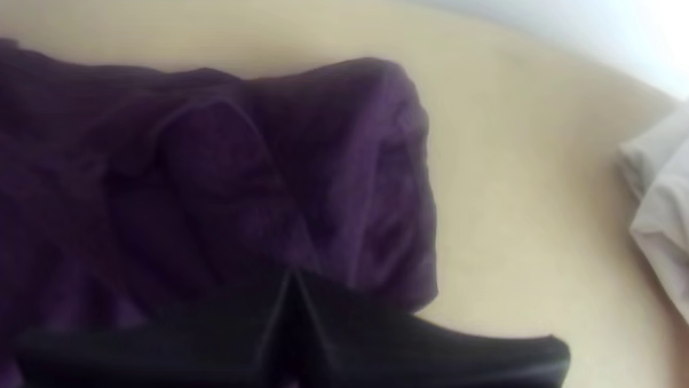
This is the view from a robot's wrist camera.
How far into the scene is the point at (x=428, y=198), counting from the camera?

19.7cm

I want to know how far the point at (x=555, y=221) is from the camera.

20.3cm

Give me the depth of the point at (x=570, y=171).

22.1cm

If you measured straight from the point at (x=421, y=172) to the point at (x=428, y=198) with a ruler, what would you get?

1.4cm

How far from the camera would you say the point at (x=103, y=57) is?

25.2cm

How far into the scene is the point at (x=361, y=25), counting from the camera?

27.5cm

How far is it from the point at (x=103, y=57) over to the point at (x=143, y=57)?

3.9cm

